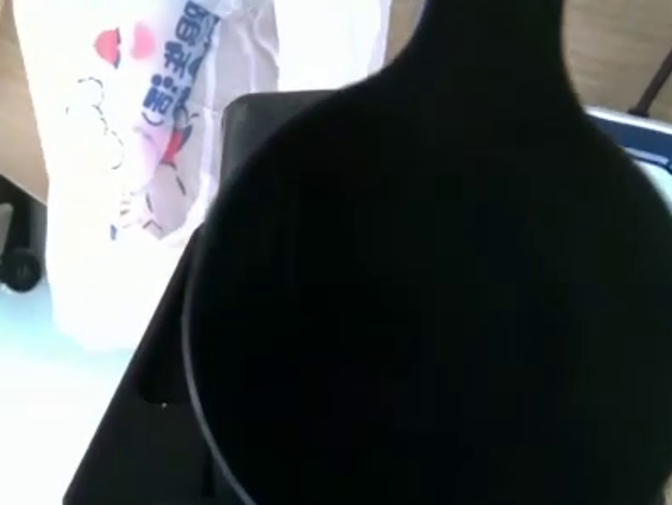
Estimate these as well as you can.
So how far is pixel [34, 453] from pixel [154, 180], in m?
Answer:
Looks like 1.70 m.
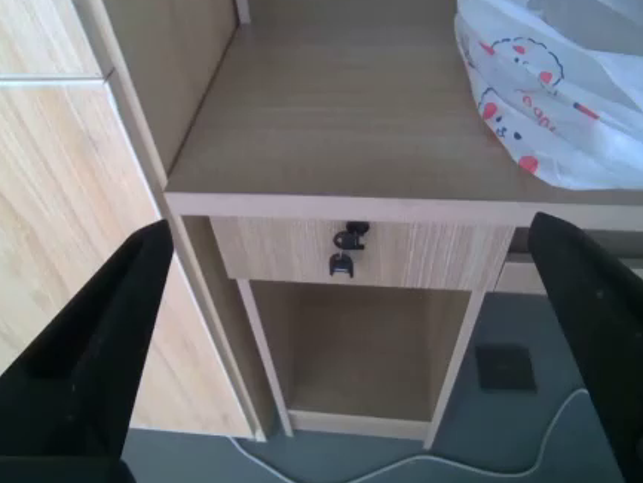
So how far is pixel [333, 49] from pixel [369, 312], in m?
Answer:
Looks like 0.58 m.
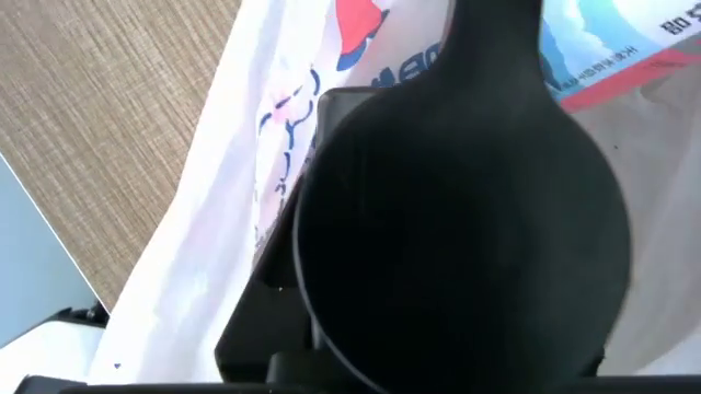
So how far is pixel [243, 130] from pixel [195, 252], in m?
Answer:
Looks like 0.07 m.
